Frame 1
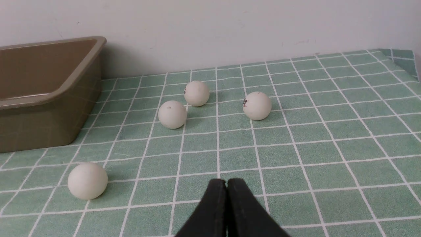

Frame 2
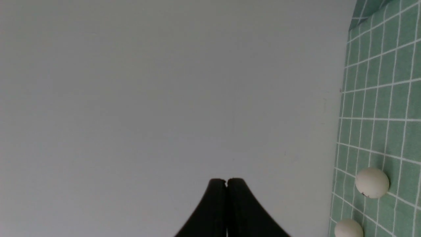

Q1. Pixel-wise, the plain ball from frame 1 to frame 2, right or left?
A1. Right

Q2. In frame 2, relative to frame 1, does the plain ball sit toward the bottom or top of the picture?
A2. Bottom

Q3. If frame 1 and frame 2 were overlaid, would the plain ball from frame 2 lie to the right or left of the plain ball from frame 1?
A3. Right

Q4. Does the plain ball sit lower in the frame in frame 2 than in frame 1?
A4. Yes

